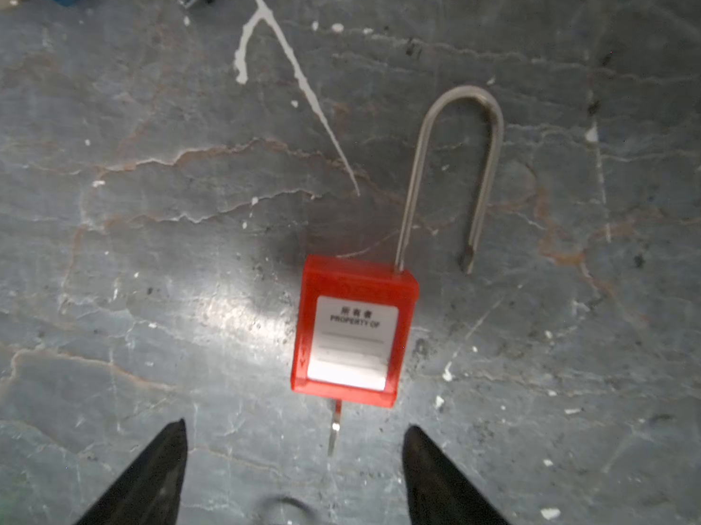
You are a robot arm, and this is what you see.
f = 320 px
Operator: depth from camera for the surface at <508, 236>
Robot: The surface at <508, 236> is at a depth of 12.8 cm.
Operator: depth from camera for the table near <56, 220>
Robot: The table near <56, 220> is at a depth of 11.2 cm.
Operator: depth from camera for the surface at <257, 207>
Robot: The surface at <257, 207> is at a depth of 11.7 cm.
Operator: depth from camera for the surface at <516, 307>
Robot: The surface at <516, 307> is at a depth of 13.6 cm.
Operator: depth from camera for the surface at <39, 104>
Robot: The surface at <39, 104> is at a depth of 10.0 cm.
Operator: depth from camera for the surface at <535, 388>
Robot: The surface at <535, 388> is at a depth of 14.6 cm.
